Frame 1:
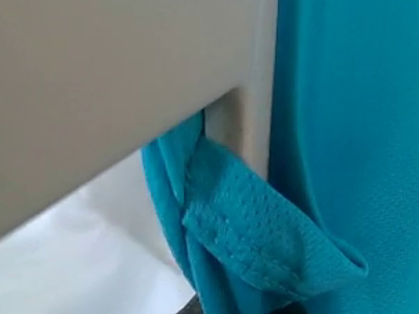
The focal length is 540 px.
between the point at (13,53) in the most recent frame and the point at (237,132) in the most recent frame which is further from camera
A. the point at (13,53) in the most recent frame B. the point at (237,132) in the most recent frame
B
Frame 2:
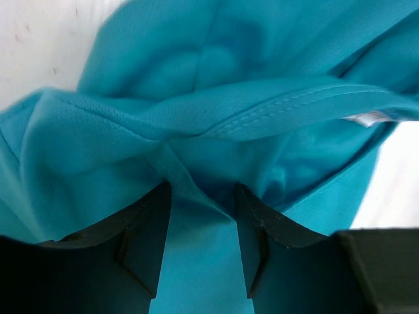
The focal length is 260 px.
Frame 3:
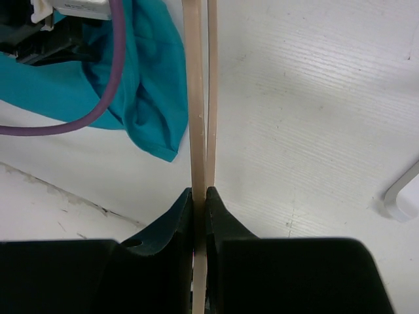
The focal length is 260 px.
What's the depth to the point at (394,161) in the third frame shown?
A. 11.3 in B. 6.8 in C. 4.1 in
A
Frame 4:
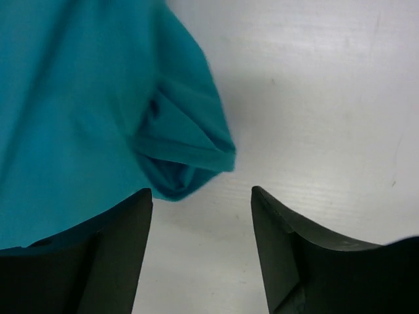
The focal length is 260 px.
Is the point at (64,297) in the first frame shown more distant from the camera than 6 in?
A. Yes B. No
A
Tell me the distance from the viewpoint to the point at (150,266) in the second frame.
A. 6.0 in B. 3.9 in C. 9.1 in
B
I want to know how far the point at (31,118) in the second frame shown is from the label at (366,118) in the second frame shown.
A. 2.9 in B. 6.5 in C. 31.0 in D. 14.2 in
B
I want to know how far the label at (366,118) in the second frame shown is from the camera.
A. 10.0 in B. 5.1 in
B
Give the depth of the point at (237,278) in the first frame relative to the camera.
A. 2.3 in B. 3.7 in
B
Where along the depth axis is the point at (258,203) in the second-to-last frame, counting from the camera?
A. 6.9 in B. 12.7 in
B
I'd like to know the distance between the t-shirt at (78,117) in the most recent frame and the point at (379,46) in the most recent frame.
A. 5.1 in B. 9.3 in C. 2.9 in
B
